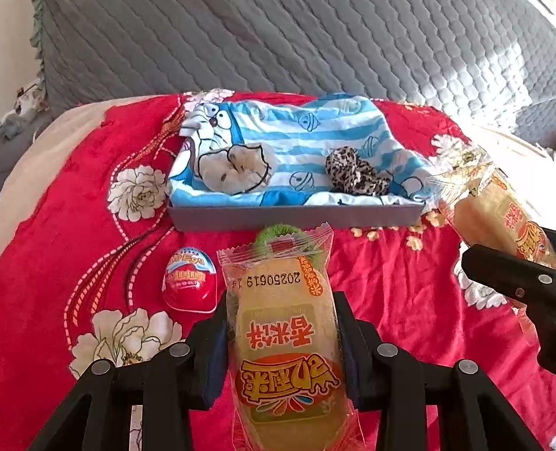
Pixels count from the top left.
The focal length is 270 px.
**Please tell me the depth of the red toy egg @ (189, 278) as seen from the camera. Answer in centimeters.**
22.7 cm

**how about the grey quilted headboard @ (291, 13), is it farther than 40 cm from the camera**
Yes

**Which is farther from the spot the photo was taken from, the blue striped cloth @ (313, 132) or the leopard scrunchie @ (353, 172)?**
The blue striped cloth

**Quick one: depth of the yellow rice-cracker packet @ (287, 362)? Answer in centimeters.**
8.3 cm

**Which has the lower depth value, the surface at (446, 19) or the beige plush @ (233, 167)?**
The beige plush @ (233, 167)

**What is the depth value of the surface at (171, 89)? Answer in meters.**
0.582 m

